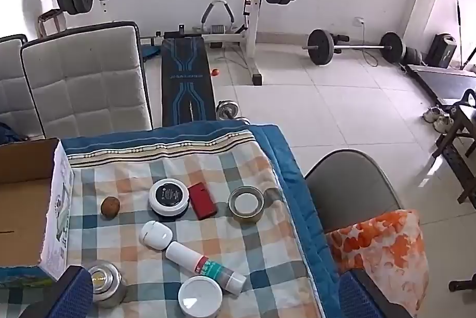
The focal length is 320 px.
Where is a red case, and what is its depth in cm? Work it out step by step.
Location: (202, 200)
Opposite edges: (193, 184), (210, 218)
Span in the image = sqrt((210 - 193)^2 + (218 - 184)^2) = 38 px
Real span: about 8.0 cm
Distance from the camera = focal length * real span / span in the image = 320 * 8.0 / 38 = 67.4 cm
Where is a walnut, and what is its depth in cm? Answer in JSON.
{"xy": [109, 207], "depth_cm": 62.4}
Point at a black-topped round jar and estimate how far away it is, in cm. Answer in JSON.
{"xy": [169, 195], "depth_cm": 63.6}
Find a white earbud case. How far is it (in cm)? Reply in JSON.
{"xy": [153, 233], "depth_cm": 59.0}
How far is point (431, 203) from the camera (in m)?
1.60
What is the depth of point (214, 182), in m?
0.68
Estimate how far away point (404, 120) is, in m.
2.05
